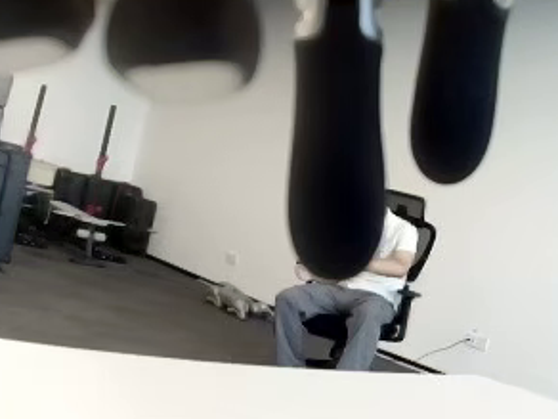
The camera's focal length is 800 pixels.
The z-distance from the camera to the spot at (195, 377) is 62.7 cm.
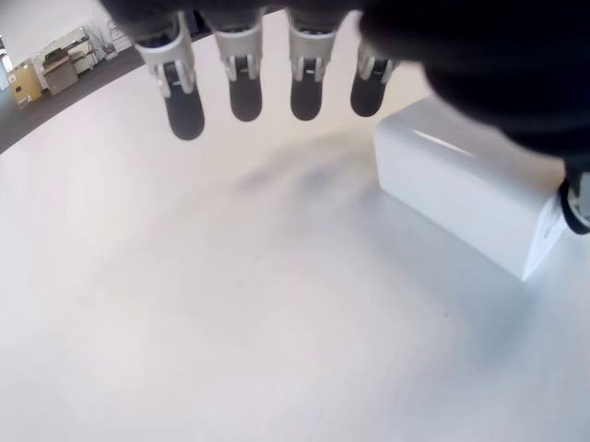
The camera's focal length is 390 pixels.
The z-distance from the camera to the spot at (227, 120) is 22.0 cm.
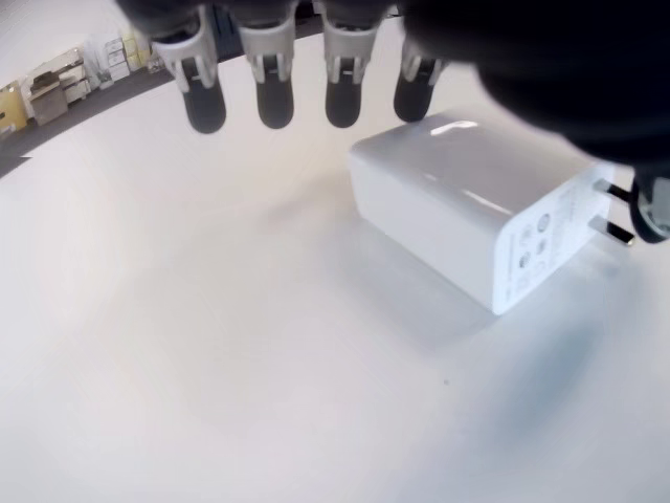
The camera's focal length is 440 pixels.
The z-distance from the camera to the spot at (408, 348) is 10.4 cm.
